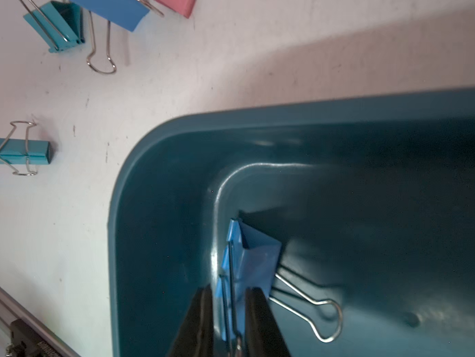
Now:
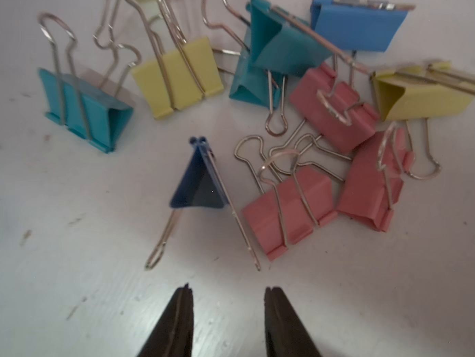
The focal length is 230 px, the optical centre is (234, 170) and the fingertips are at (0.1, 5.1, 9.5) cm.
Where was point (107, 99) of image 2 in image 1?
[60, 7]
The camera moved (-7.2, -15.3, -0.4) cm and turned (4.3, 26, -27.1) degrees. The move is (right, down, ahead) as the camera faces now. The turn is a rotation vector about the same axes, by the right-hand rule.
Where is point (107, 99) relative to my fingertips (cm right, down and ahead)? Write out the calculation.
In image 1: (60, 7)
Lens distortion: small
Corrected for the turn = (60, 7) rotated by (-4.3, -26, 27.1) degrees = (-4, -155)
Disparity in y = -155 - 99 = -254 px
Pixels from centre = -155 - 170 = -325 px
Depth = (focal length * move down - pixels from centre * move ahead) / disparity = (230 * (-15.3) - (-325) * (-0.4)) / (-254) = (-3519 - 130) / (-254) = -3649 / (-254) = 14.4 cm
Right of the camera ~ -8.0 cm
Down from the camera ~ -4.1 cm
From the fingertips = (right, down, depth) - fingertips = (-8.0, -4.1, 14.4) - (0.1, 5.1, 9.5) = (-8.1, -9.2, 4.9) cm
Between the fingers? no
